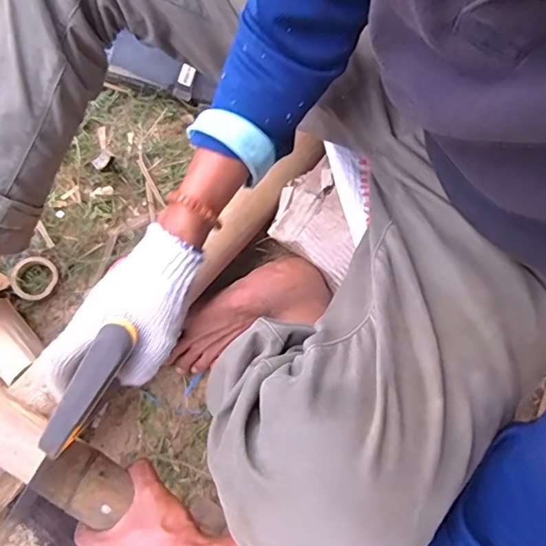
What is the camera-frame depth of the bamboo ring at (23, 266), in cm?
70.5
